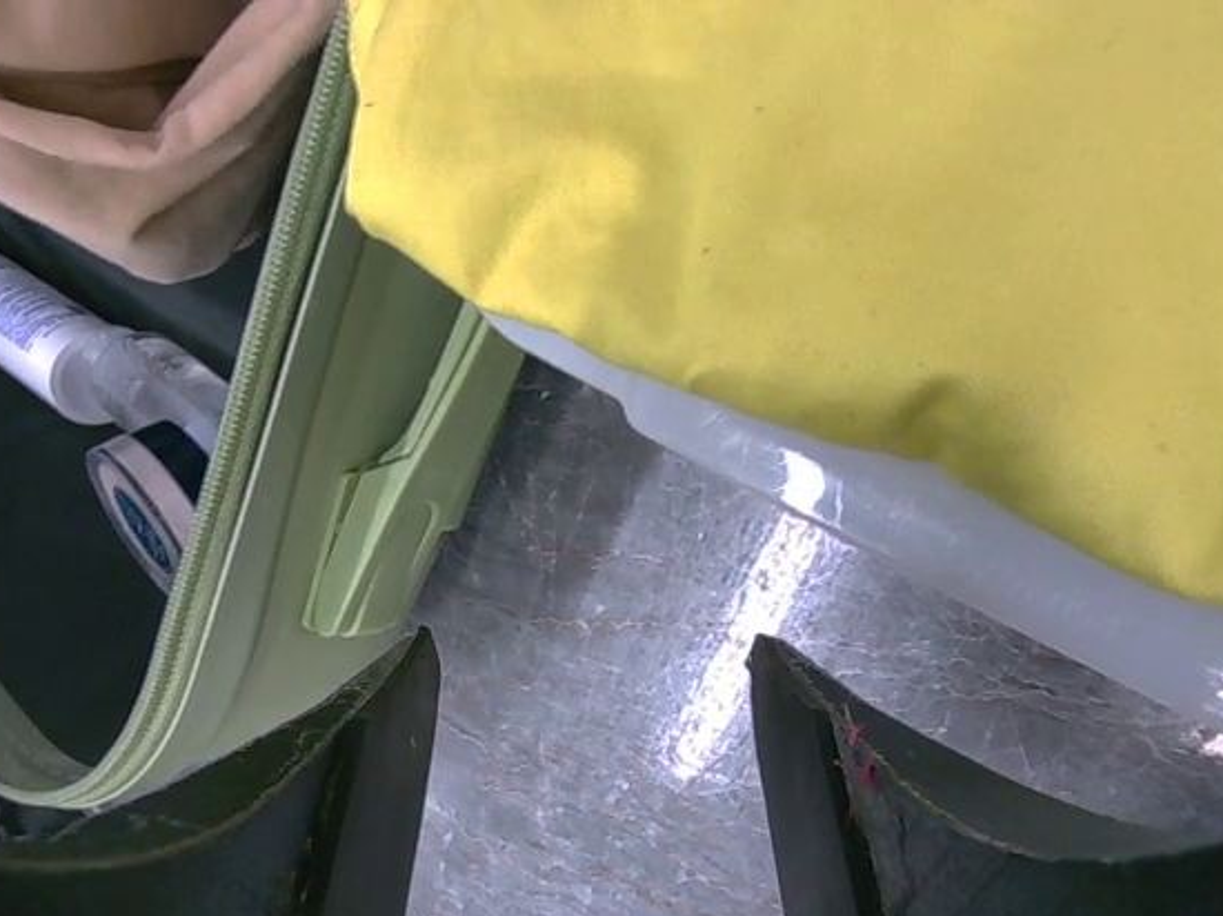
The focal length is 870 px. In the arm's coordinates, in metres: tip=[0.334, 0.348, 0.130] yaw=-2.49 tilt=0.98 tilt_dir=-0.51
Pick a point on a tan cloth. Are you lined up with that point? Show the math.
Tan cloth: at (132, 123)
Spot straight below the gripper: (799, 609)
Gap right in the picture ≈ -0.084 m
Gap up in the picture ≈ 0.101 m
Picture right, in the arm's axes = (cos(yaw), sin(yaw)) = (cos(-2.49), sin(-2.49)) = (-0.795, -0.606)
Picture up, in the arm's axes = (-sin(yaw), cos(yaw)) = (0.606, -0.795)
Move = gap right × picture right + gap up × picture up = -0.084 × (-0.795, -0.606) + 0.101 × (0.606, -0.795) = (0.128, -0.029) m
Goal = tip + move = (0.334, 0.348) + (0.128, -0.029) = (0.462, 0.319) m
Distance to move = √(0.128² + (-0.029)²) = 0.131 m
Lined up (within 0.02 m)? 0.131 ≥ 0.02, so no
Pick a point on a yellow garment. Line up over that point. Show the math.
Yellow garment: at (992, 239)
Spot straight below the gripper: (799, 609)
Gap right in the picture ≈ 0.064 m
Gap up in the picture ≈ 0.058 m
Picture right, in the arm's axes = (cos(yaw), sin(yaw)) = (cos(-2.49), sin(-2.49)) = (-0.795, -0.606)
Picture up, in the arm's axes = (-sin(yaw), cos(yaw)) = (0.606, -0.795)
Move = gap right × picture right + gap up × picture up = 0.064 × (-0.795, -0.606) + 0.058 × (0.606, -0.795) = (-0.016, -0.085) m
Goal = tip + move = (0.334, 0.348) + (-0.016, -0.085) = (0.318, 0.263) m
Distance to move = √((-0.016)² + (-0.085)²) = 0.086 m
Lined up before the move (within 0.02 m)? 0.086 ≥ 0.02, so no
